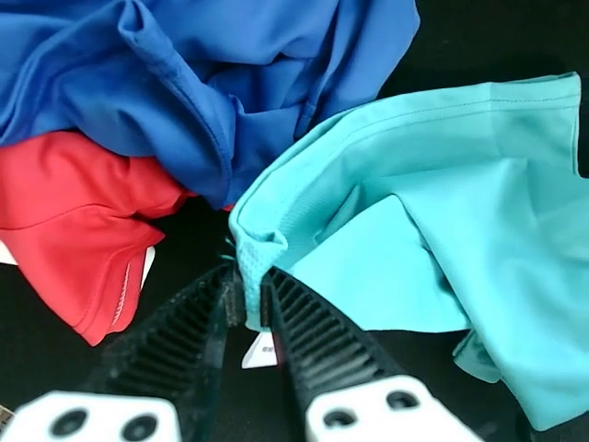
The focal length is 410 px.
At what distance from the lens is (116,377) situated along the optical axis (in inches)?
3.24

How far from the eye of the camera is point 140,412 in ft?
0.235

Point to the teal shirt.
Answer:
(460,212)

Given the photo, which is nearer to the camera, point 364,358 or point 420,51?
point 364,358

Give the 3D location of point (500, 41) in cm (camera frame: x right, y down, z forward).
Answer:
(11.8, -10.4, 24.0)

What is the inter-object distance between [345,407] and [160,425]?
1.27 inches

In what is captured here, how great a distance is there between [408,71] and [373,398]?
0.216 meters

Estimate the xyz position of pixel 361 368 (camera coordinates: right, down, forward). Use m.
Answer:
(0.014, 0.030, 0.087)

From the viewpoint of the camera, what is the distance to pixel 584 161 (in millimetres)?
237

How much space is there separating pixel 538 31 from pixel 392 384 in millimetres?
241

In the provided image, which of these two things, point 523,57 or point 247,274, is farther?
point 523,57

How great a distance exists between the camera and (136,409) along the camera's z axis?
72mm

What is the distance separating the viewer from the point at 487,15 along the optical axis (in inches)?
9.41

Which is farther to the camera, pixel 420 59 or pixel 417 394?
pixel 420 59

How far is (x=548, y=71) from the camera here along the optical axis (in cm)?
23.4

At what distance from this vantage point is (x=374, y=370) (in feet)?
0.282

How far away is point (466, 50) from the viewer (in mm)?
243
